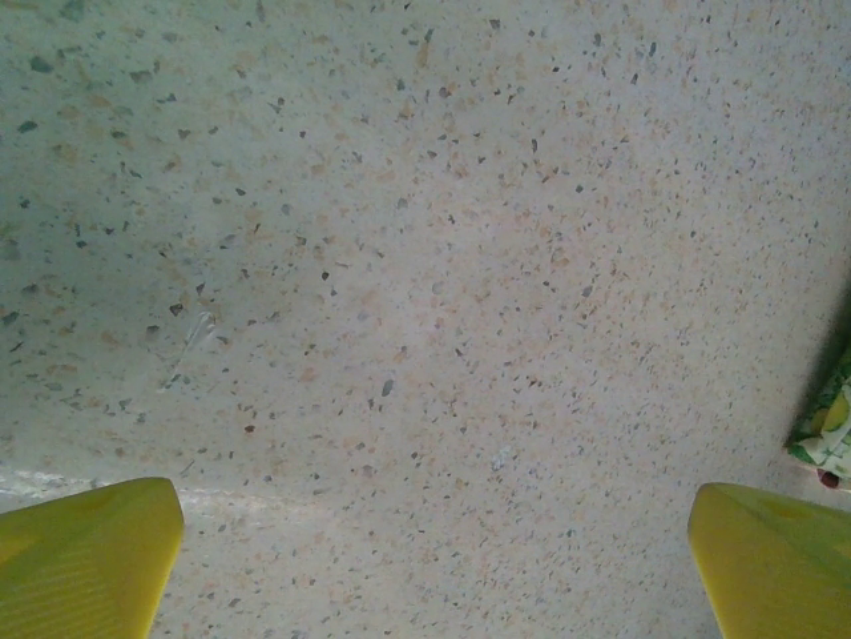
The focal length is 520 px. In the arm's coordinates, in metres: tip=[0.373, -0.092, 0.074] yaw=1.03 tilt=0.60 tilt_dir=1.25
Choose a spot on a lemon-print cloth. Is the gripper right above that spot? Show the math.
Lemon-print cloth: at (819, 442)
Going straight down, the gripper lands at: (308, 379)
Error right in the image ≈ 0.320 m
Error up in the image ≈ -0.123 m
Image right, in the arm's axes = (cos(yaw), sin(yaw)) = (cos(1.03), sin(1.03)) = (0.515, 0.857)
Image up, in the arm's axes = (-sin(yaw), cos(yaw)) = (-0.857, 0.515)
Move = error right * image right + error up * image up = 0.320 * (0.515, 0.857) + (-0.123) * (-0.857, 0.515) = (0.270, 0.211) m
Target = tip + move = (0.373, -0.092) + (0.270, 0.211) = (0.643, 0.119) m
Length of the move = sqrt(0.270^2 + 0.211^2) = 0.343 m
Lined up (within 0.02 m)? 0.343 >= 0.02, so no
